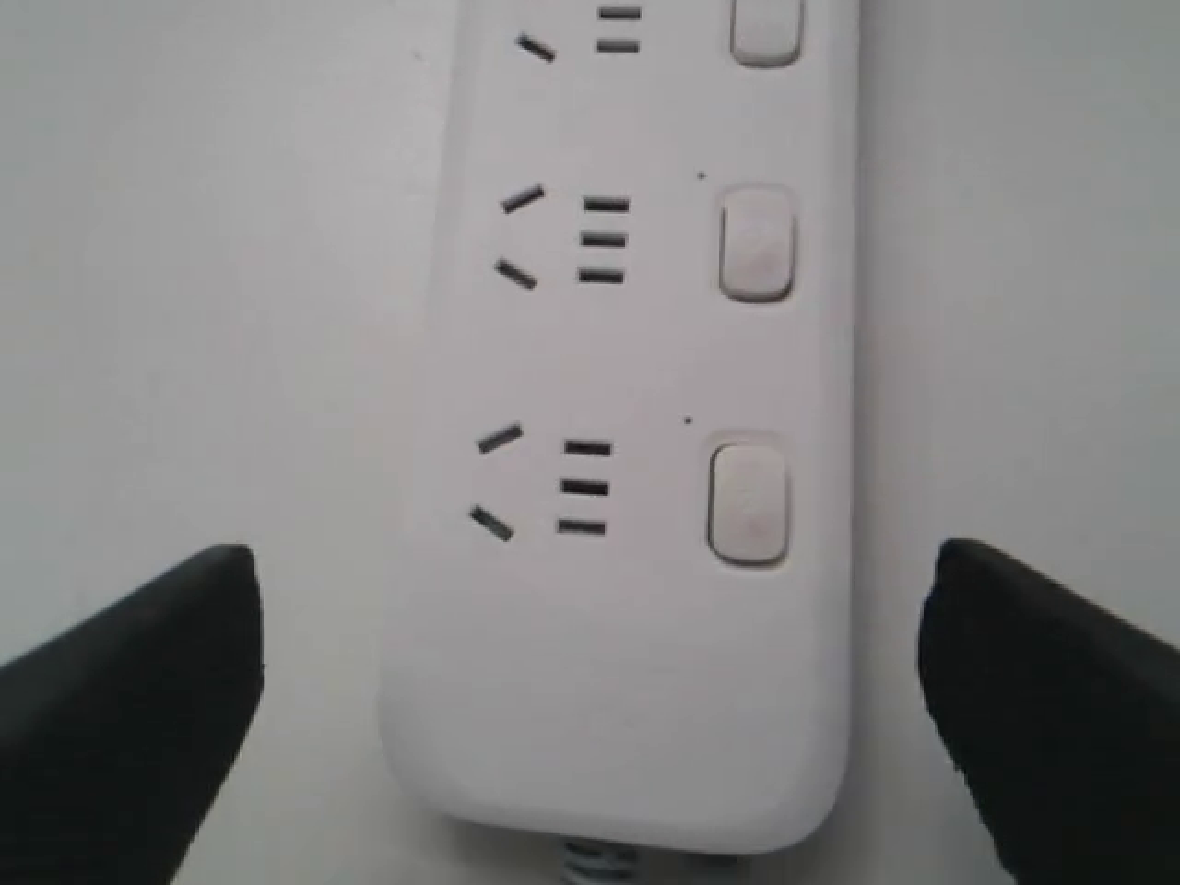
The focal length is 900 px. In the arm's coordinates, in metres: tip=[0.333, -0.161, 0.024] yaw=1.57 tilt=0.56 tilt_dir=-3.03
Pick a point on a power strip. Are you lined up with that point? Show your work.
Power strip: pixel (627, 611)
Going straight down, the gripper lands at: (605, 636)
Offset right in the picture ≈ 0.003 m
Offset up in the picture ≈ 0.004 m
Picture right, in the arm's axes = (cos(yaw), sin(yaw)) = (cos(1.57), sin(1.57)) = (0.001, 1.000)
Picture up, in the arm's axes = (-sin(yaw), cos(yaw)) = (-1.000, 0.001)
Move = offset right × picture right + offset up × picture up = 0.003 × (0.001, 1.000) + 0.004 × (-1.000, 0.001) = (-0.004, 0.003) m
Target = tip + move = (0.333, -0.161) + (-0.004, 0.003) = (0.329, -0.158) m
Length of the move = √((-0.004)² + 0.003²) = 0.005 m
Lined up (within 0.02 m)? 0.005 < 0.02, so yes
